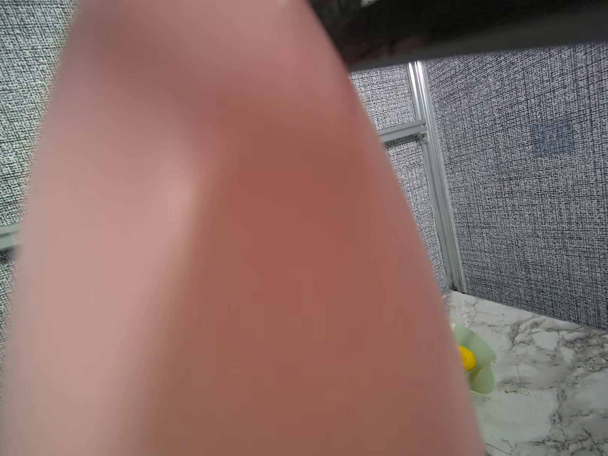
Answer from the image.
1. What is the depth value of the spot at (576, 98)? Give it in cm. A rough figure will do.
44
2. How far into the scene is the spot at (511, 142), counting from the camera? Give it in cm. A rough figure will do.
54
3. Could you tell me how far apart the spot at (509, 352) and the spot at (511, 142) really are? Give it in cm. A rough figure will do.
41
4. How far is the spot at (457, 63) away from the spot at (576, 98)? Give it in cm. A rough figure will do.
25
